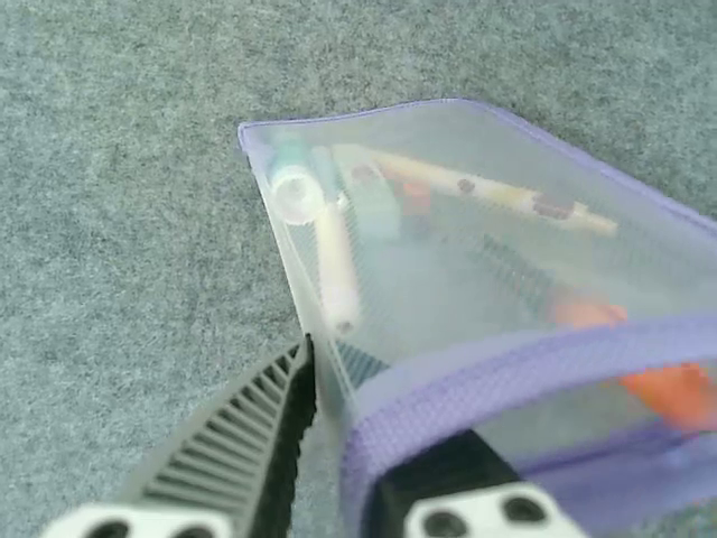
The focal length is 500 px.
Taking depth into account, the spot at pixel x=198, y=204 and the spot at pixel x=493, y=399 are 211 millimetres apart.
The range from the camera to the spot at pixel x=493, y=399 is 86 millimetres.
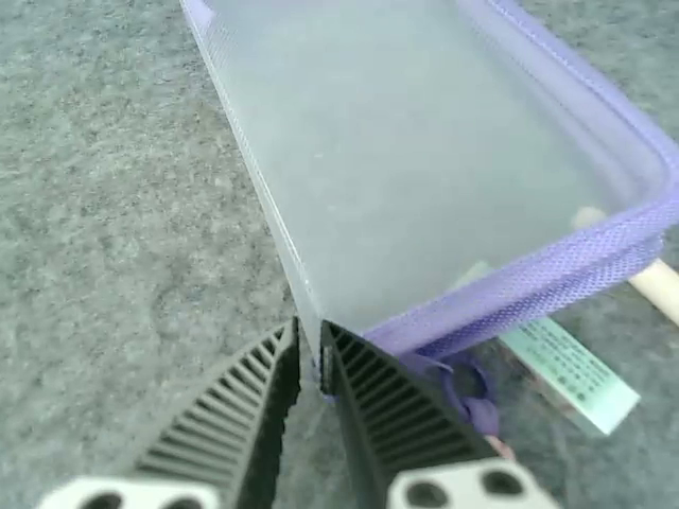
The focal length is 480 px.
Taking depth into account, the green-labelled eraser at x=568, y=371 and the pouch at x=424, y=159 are 95 millimetres apart.
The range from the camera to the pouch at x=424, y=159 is 193 millimetres.
